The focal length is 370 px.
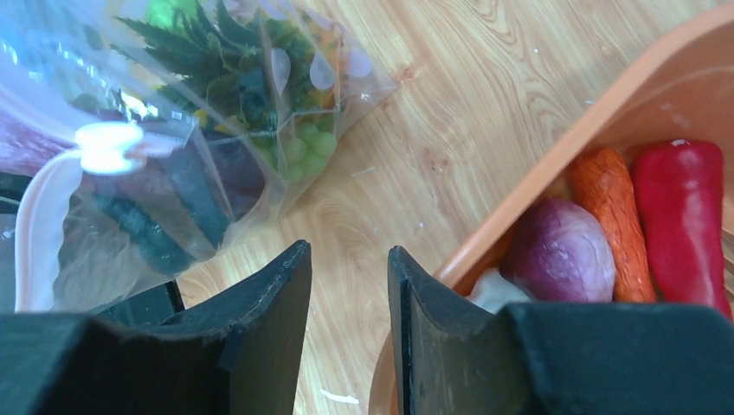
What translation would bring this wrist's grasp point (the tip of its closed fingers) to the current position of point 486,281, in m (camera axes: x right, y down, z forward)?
(0.093, 0.036, 0.111)

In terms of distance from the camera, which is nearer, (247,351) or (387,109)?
(247,351)

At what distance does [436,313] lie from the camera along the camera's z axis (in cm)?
7.7

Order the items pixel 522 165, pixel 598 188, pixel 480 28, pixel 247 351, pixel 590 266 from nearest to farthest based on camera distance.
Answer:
pixel 247 351 < pixel 590 266 < pixel 598 188 < pixel 522 165 < pixel 480 28

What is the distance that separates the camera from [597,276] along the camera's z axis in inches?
7.89

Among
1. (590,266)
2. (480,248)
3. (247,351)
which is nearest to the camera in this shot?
(247,351)

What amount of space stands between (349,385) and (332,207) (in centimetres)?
15.3

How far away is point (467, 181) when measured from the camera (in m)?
0.318

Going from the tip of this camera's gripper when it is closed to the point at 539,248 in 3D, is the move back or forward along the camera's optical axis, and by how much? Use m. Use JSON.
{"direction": "forward", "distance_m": 0.065}

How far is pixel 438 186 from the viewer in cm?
32.2

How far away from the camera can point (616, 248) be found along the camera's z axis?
233 millimetres

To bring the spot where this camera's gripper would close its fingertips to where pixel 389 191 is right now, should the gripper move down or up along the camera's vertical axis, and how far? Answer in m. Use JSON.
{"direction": "up", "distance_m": 0.030}

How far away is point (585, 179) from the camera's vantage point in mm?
247

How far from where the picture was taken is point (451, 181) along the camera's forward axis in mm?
321

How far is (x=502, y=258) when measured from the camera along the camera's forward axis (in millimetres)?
254

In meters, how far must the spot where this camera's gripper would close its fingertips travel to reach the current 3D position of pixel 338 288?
0.186

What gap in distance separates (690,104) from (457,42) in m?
0.191

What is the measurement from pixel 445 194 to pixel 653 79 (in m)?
0.178

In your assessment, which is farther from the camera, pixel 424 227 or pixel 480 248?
pixel 424 227

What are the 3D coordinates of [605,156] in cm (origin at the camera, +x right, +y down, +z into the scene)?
(16.0, -3.3, 24.4)

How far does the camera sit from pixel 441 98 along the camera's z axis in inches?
13.16

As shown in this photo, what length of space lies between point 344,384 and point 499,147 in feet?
0.790

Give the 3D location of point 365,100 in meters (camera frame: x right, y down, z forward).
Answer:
(0.002, -0.098, 0.349)

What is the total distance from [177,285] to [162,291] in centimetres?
1.6

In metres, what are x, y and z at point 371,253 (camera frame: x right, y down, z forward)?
(0.007, 0.042, 0.325)

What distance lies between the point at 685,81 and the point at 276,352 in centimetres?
21.8
